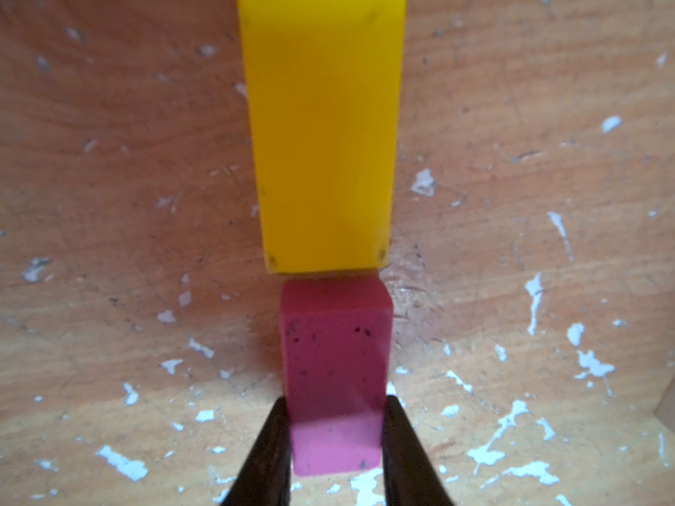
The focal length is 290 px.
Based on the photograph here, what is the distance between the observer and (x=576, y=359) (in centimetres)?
10.8

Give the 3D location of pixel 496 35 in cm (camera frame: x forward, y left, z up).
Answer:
(6.3, -3.5, 4.5)

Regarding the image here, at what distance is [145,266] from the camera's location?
0.076 meters

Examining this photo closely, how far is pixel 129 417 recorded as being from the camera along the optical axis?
0.096 metres

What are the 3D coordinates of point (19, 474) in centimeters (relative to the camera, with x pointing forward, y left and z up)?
(10.1, 10.7, -7.0)

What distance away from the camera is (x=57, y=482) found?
10.4cm

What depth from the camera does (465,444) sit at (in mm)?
121

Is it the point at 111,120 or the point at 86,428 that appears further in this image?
the point at 86,428

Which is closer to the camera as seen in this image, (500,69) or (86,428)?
(500,69)

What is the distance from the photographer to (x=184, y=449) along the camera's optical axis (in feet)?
0.344

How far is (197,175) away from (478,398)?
117mm

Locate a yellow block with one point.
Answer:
[322,127]

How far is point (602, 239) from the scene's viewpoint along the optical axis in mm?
88

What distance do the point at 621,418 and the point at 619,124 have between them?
119 millimetres

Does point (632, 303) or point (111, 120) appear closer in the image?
point (111, 120)

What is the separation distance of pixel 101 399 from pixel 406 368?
0.317 feet

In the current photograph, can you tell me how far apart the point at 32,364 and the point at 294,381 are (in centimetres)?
7.6

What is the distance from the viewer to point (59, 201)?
0.221 feet

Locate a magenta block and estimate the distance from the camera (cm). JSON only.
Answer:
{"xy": [336, 349], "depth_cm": 7.6}
